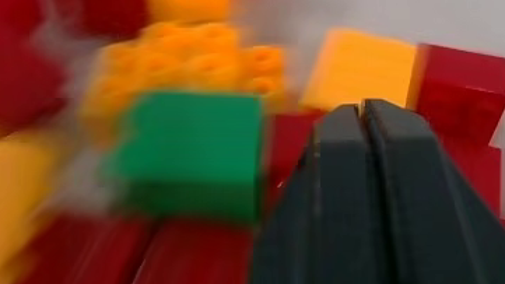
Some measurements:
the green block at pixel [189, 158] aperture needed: 4 centimeters
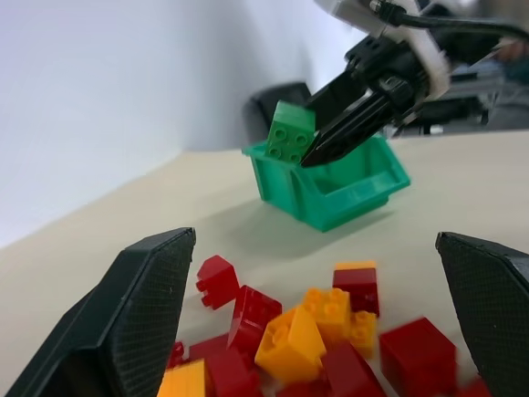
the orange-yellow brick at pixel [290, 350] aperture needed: 3 centimeters
